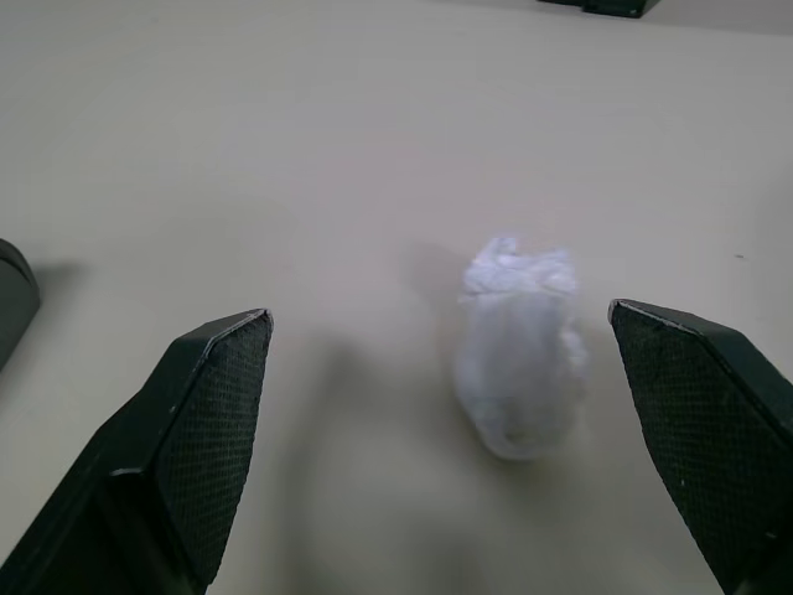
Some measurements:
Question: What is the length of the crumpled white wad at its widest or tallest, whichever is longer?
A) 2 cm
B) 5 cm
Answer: B

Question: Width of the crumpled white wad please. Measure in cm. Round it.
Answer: 3 cm

